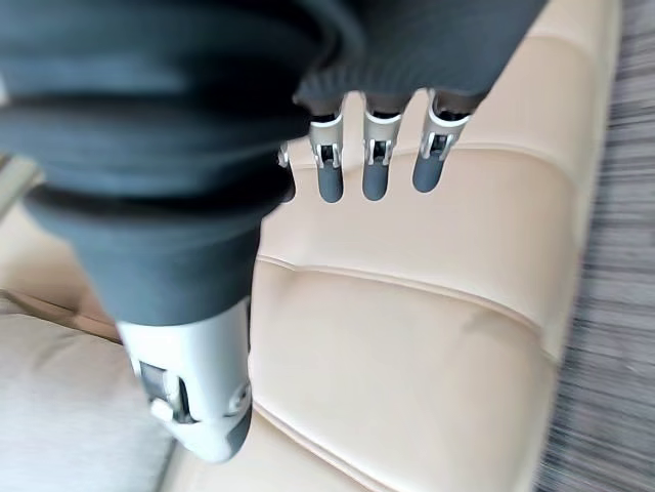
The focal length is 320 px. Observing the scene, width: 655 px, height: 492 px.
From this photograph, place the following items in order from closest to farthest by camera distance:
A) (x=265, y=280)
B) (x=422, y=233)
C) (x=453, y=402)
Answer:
(x=453, y=402) → (x=422, y=233) → (x=265, y=280)

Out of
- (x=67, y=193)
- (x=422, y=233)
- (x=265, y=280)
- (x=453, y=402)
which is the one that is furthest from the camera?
(x=265, y=280)

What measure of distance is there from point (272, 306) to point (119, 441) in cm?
25.0

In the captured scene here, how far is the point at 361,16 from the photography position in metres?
0.055

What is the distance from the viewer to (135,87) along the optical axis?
43mm

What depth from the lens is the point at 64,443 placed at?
0.387 m

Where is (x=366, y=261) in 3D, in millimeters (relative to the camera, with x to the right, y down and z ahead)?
(67, 0, 401)

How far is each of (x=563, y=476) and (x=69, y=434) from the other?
2.260 feet

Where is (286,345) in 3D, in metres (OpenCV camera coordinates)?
(-0.034, 0.108, 0.414)

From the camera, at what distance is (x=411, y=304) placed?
34.6 centimetres

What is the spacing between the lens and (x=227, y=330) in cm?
7.5

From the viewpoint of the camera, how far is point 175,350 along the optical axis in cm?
7.0

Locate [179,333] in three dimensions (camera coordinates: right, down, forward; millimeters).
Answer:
(-28, 15, 68)

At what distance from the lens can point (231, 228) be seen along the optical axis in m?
0.060

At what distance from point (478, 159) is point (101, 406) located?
556 mm

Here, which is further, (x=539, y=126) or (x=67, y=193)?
(x=539, y=126)

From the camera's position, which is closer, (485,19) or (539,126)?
(485,19)

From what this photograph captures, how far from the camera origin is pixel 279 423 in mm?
370

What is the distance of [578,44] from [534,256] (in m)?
0.332

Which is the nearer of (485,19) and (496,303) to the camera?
(485,19)

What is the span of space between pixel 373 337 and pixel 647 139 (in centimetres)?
70.4

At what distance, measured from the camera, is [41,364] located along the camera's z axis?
43.2cm

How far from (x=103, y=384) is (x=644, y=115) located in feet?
3.475
